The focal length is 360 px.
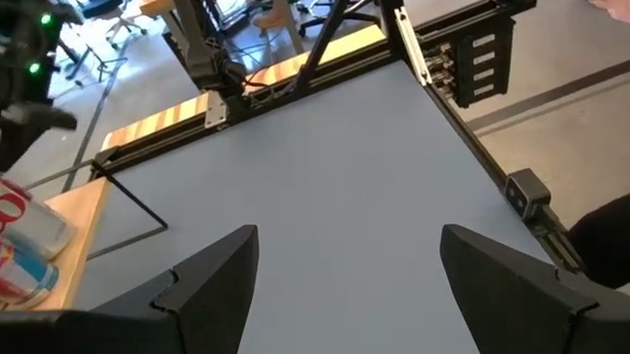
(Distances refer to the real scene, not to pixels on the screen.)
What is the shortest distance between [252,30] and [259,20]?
332 mm

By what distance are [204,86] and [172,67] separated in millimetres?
3163

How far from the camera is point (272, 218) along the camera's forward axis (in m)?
0.578

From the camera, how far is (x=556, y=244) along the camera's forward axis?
0.398 m

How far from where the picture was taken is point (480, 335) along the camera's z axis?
0.085m

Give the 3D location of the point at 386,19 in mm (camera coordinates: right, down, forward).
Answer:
(140, -310, 694)

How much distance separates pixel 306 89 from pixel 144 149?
0.414m

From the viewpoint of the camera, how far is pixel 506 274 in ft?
0.242

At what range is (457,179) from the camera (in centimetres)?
50.8

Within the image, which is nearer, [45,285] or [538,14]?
[45,285]

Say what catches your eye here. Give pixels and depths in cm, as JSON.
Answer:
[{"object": "cans", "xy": [0, 244], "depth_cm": 37.9}]

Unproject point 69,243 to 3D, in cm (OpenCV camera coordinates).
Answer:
(-32.3, 8.8, 46.4)

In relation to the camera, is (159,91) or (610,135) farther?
(159,91)

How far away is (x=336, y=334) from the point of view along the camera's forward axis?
16.54 inches

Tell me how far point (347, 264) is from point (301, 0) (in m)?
3.415

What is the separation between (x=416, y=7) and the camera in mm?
2752

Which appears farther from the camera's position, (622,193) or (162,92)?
(162,92)

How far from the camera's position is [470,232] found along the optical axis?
9.7 cm
